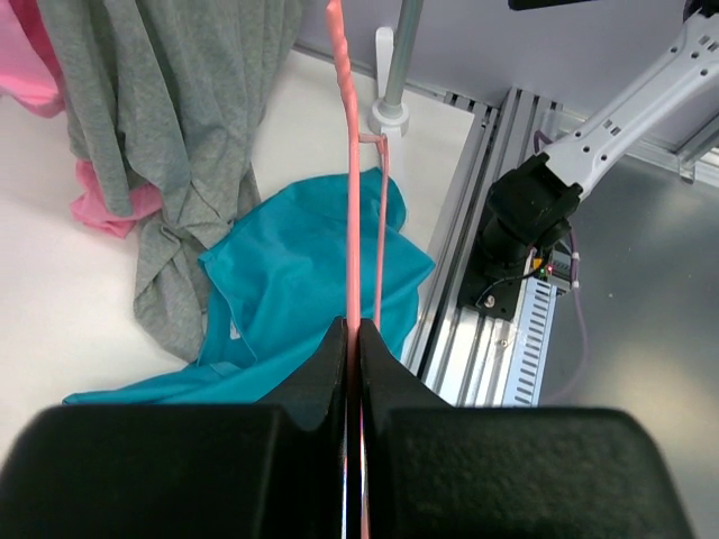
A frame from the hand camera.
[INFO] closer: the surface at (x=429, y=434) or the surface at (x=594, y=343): The surface at (x=429, y=434)
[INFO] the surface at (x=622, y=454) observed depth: 1.2 inches
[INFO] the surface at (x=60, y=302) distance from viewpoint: 18.9 inches
